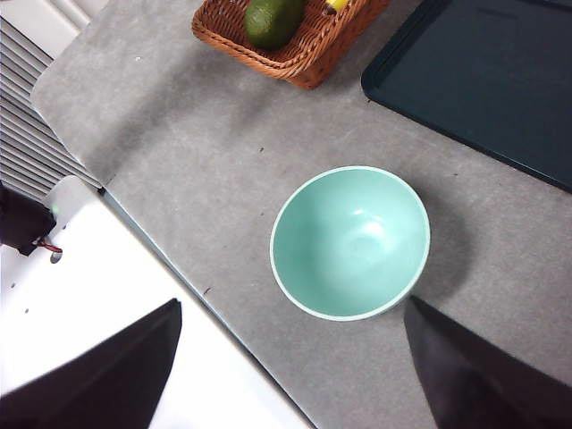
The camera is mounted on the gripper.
Query: For the teal bowl at [350, 241], what's the left/right correction for the gripper (cm)? A rough figure will do. Answer in JSON. Count right as positive.
Result: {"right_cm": 5}
Query: How far forward is the teal bowl at [350, 241], measured from the fingertips along where the gripper points (cm)? A rough figure will do. Answer in JSON.
Result: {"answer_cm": 21}
